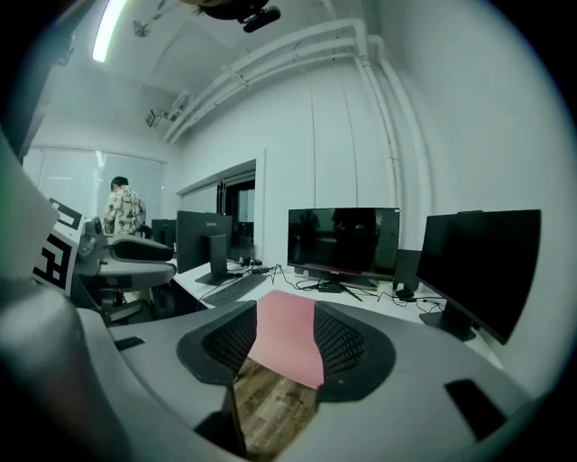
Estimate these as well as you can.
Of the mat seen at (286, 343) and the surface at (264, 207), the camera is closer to the mat seen at (286, 343).
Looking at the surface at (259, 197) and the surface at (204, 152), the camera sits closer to the surface at (259, 197).
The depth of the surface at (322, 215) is 2.5 feet.
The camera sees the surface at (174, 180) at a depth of 7.1 feet.
